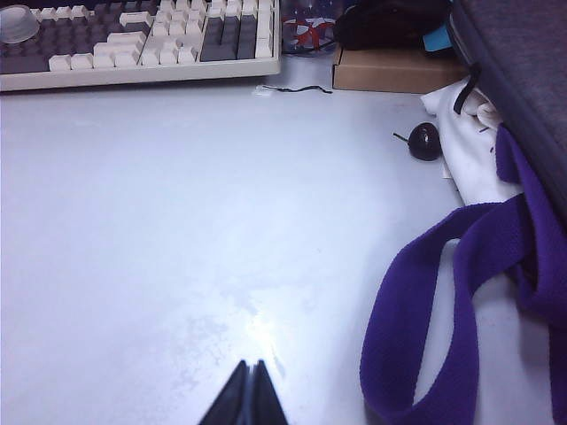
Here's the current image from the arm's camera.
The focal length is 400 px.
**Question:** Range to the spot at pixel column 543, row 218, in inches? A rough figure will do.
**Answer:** 8 inches

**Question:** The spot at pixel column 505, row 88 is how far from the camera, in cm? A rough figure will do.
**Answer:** 25 centimetres

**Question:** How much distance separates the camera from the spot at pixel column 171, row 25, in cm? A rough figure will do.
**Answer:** 45 centimetres

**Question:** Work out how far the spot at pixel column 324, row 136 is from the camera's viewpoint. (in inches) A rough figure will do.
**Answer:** 15 inches

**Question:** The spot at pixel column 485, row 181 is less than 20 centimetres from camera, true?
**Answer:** no

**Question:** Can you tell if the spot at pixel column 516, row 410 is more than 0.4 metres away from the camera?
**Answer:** no

